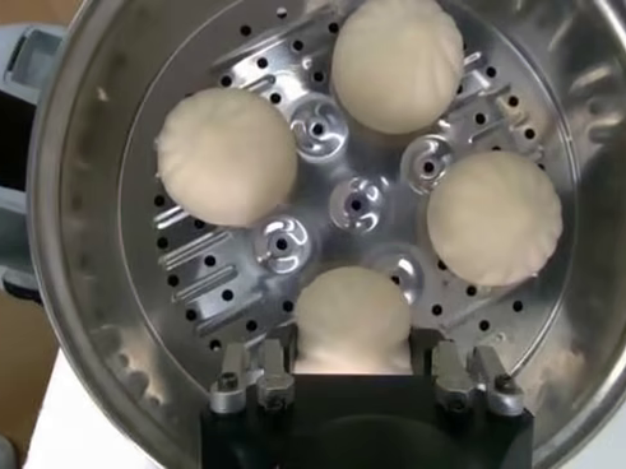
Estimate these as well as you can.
1. Determine whether the tray at column 360, row 204 is located at a distance greater than 40 centimetres from the camera. (Y/N)
N.
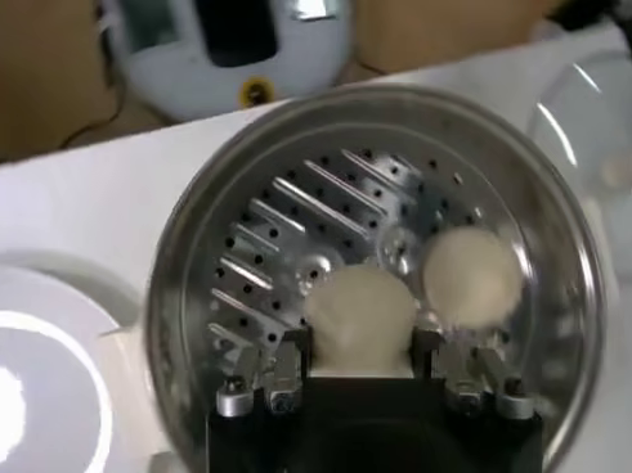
2. Determine whether the surface at column 164, row 113 is located at a distance greater than 40 centimetres from the camera. (Y/N)
Y.
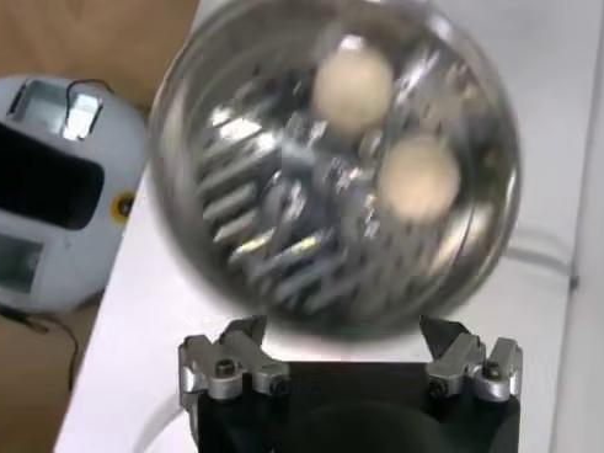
3. Determine whether the steamer at column 247, row 234 is located at a distance greater than 19 centimetres from the camera. (Y/N)
Y.
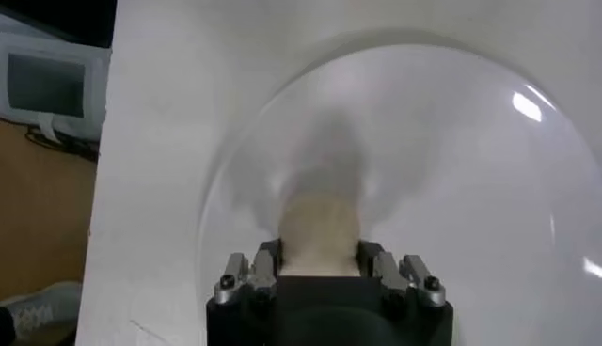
4. Determine whether the bun at column 320, row 226 is located at a distance greater than 17 centimetres from the camera. (Y/N)
Y.
